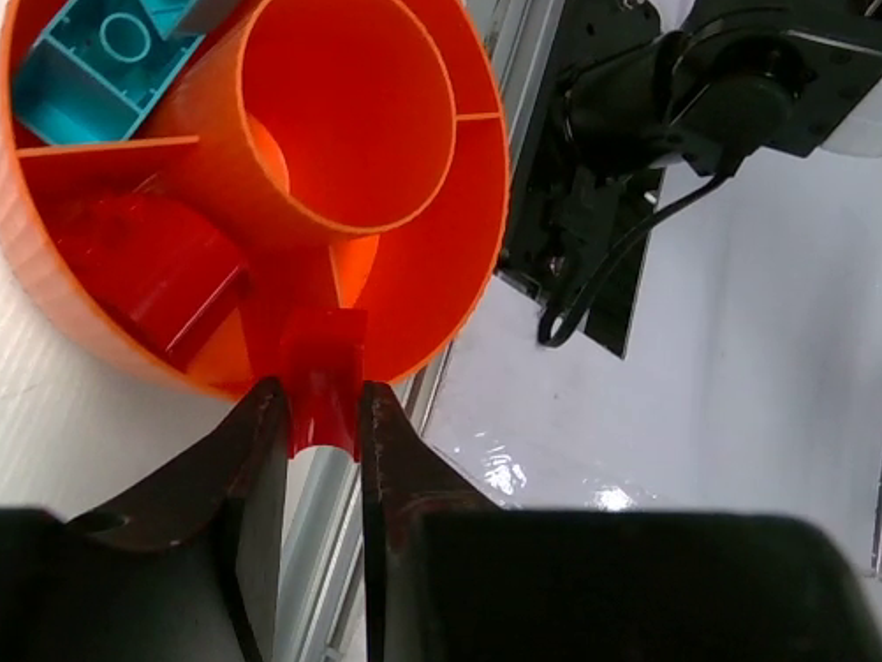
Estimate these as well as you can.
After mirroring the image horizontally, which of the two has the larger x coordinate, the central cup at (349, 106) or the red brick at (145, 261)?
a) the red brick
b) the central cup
a)

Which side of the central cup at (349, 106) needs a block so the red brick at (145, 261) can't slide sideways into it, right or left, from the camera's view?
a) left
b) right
a)

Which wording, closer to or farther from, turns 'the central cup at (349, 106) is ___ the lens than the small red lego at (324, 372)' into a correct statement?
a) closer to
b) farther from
b)

